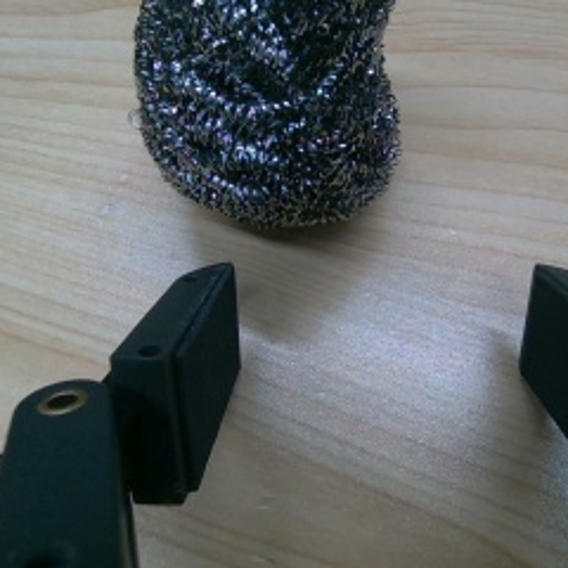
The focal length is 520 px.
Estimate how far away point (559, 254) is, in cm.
12.3
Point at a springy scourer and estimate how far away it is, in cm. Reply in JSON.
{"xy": [268, 119], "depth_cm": 8.9}
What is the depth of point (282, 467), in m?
0.100
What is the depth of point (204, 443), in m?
0.075
